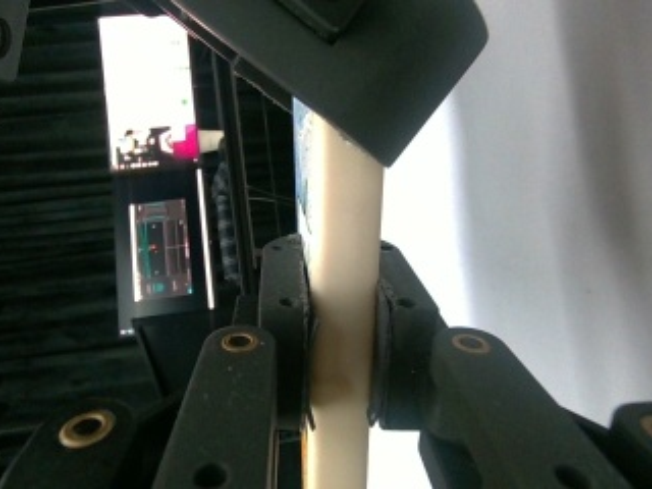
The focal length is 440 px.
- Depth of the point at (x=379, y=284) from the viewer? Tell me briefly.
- It's about 89 mm away.
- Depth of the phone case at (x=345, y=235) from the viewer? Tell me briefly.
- It's about 81 mm away.
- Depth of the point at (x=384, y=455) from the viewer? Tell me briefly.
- It's about 386 mm away.
